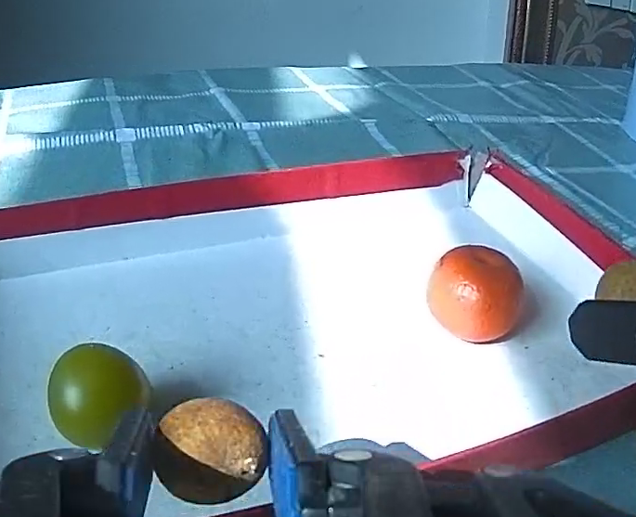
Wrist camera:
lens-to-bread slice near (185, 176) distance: can't see any bread slice
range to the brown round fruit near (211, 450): 0.139 meters
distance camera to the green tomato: 0.204 meters
